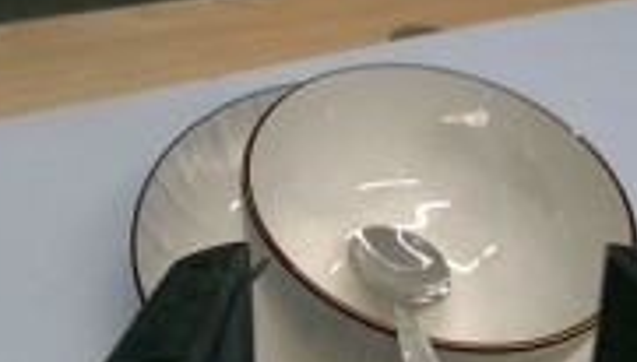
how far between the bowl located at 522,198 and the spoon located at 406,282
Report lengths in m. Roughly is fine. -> Estimated: 0.05m.
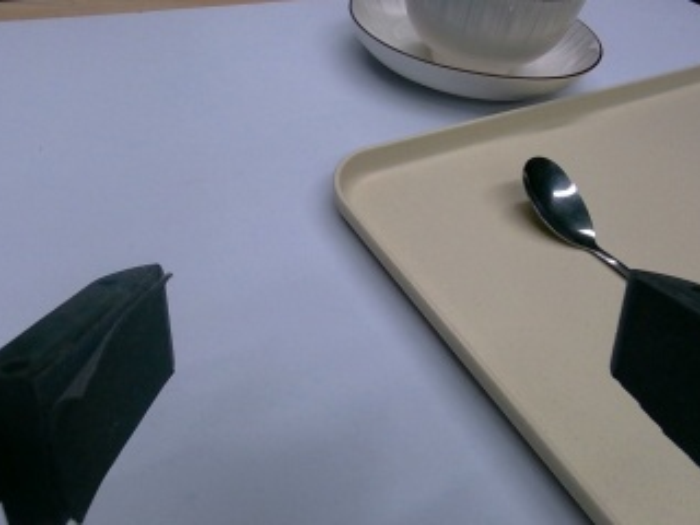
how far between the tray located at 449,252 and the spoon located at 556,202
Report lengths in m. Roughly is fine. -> Estimated: 0.06m.
